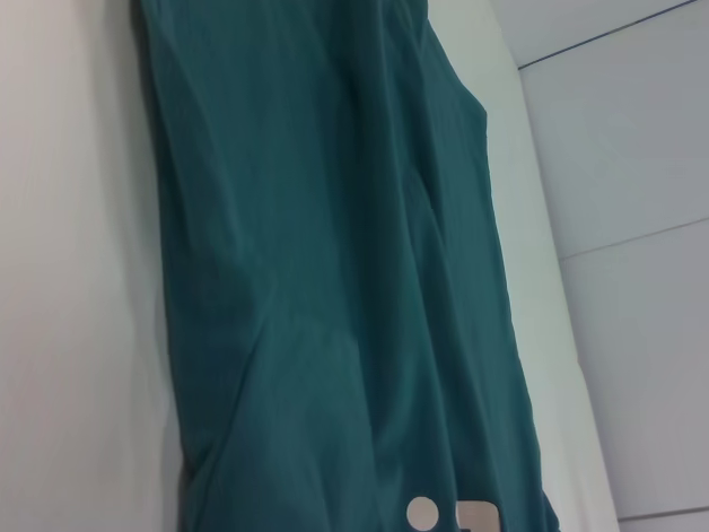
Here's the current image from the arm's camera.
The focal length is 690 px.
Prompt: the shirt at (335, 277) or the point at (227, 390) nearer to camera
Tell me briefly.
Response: Should be the point at (227, 390).

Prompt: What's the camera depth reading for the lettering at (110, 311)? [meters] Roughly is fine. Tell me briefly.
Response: I'd need a view that shows the lettering, and this one doesn't.

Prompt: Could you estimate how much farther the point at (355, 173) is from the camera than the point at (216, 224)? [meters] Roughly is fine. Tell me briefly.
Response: Approximately 0.14 m.

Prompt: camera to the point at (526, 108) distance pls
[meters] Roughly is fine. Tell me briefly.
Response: Roughly 1.23 m.

